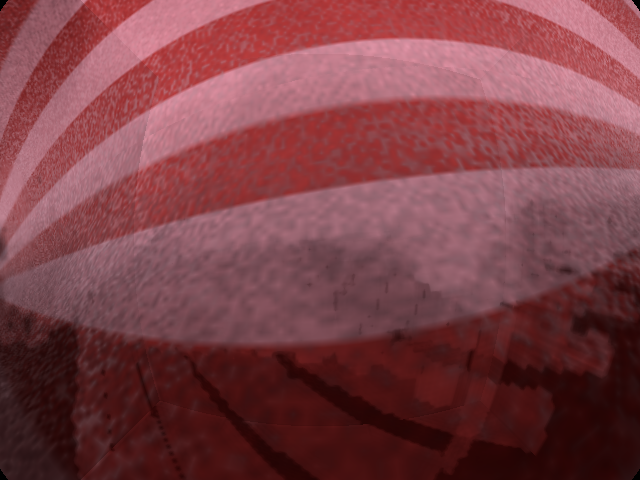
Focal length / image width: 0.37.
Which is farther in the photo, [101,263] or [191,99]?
[191,99]

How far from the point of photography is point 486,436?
1.9 centimetres

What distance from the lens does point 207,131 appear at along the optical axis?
10.4 centimetres

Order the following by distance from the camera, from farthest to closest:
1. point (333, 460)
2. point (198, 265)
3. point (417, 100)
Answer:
point (417, 100) → point (198, 265) → point (333, 460)

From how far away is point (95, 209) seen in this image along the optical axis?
0.369 feet

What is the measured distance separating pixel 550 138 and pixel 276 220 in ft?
0.46

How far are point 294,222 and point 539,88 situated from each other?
17.1 centimetres

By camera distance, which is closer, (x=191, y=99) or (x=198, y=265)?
(x=198, y=265)

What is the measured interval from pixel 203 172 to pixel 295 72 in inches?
2.70

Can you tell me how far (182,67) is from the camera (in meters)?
0.10

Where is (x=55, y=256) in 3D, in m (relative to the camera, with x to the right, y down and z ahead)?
(-0.225, 0.014, 0.110)

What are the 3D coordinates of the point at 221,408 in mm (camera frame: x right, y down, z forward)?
(-18, 31, 33)

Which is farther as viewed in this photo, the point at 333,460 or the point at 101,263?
the point at 101,263

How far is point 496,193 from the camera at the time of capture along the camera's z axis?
0.06 meters

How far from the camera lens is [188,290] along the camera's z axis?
62mm

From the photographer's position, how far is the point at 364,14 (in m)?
0.09

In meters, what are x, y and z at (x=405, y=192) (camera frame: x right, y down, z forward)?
(0.027, -0.015, 0.071)

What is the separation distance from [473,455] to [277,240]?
6.8 cm

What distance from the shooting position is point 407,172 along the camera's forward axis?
0.249ft

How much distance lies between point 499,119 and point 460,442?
12.4 cm

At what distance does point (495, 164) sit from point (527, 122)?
1.96 inches

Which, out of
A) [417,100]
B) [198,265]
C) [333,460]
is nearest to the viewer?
[333,460]

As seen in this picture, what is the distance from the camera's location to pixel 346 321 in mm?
46
